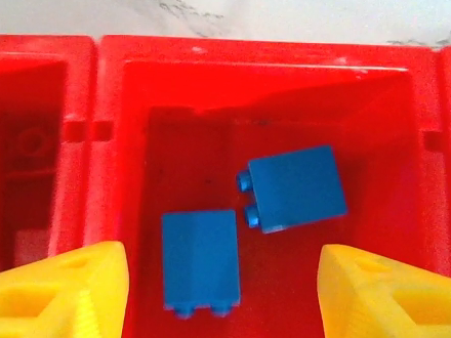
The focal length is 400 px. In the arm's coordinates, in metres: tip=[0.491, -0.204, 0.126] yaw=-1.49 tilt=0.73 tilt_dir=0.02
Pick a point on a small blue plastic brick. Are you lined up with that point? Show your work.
Small blue plastic brick: at (198, 239)
Where the gripper would land if lowered vertically: (213, 246)
Gap right in the image ~ -0.007 m
Gap up in the image ~ 0.004 m
Image right, in the arm's axes = (cos(yaw), sin(yaw)) = (cos(-1.49), sin(-1.49)) = (0.081, -0.997)
Image up, in the arm's axes = (-sin(yaw), cos(yaw)) = (0.997, 0.081)
Move = gap right * image right + gap up * image up = -0.007 * (0.081, -0.997) + 0.004 * (0.997, 0.081) = (0.003, 0.007) m
Goal = tip + move = (0.491, -0.204) + (0.003, 0.007) = (0.494, -0.197) m
Distance to move = sqrt(0.003**2 + 0.007**2) = 0.008 m
Lined up (within 0.02 m)? 0.008 < 0.02, so yes
